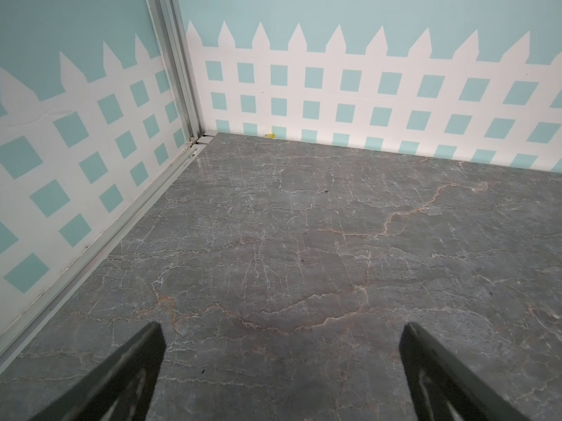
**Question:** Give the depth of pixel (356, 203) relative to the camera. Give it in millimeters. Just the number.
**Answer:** 305

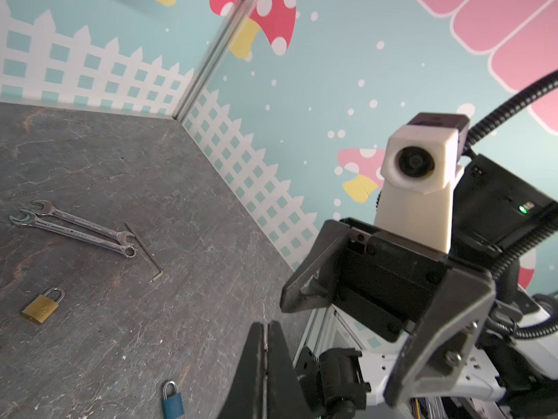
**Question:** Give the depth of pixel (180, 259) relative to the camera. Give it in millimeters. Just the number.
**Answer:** 464

